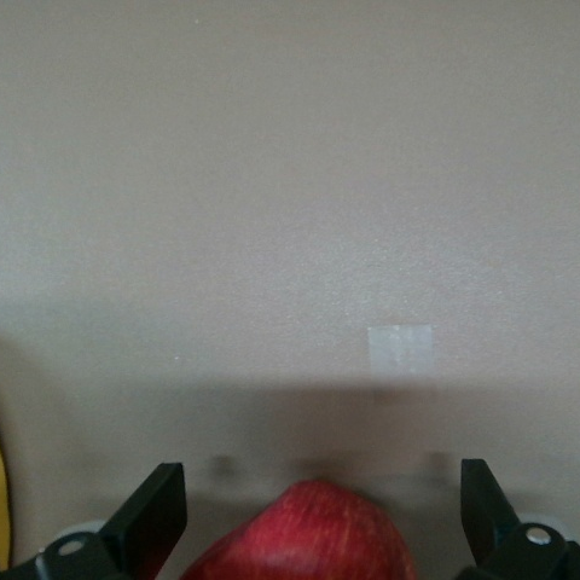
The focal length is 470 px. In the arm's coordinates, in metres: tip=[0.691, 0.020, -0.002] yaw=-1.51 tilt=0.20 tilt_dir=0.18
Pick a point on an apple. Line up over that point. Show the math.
Apple: pixel (309, 538)
Going straight down, the gripper lands at: (326, 472)
Offset right in the image ≈ -0.002 m
Offset up in the image ≈ -0.009 m
Image right, in the arm's axes = (cos(yaw), sin(yaw)) = (cos(-1.51), sin(-1.51)) = (0.061, -0.998)
Image up, in the arm's axes = (-sin(yaw), cos(yaw)) = (0.998, 0.061)
Move = offset right × image right + offset up × image up = -0.002 × (0.061, -0.998) + (-0.009) × (0.998, 0.061) = (-0.009, 0.001) m
New position = tip + move = (0.691, 0.020) + (-0.009, 0.001) = (0.682, 0.021) m
Length of the move = √((-0.009)² + 0.001²) = 0.009 m
Lined up already (within 0.02 m)? 0.009 < 0.02, so yes
